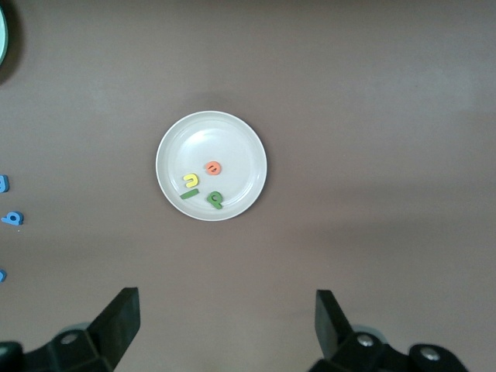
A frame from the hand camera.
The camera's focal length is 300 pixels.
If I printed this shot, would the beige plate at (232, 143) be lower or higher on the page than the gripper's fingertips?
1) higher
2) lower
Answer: 1) higher
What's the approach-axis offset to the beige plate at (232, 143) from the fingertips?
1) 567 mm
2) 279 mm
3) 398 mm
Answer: 3) 398 mm
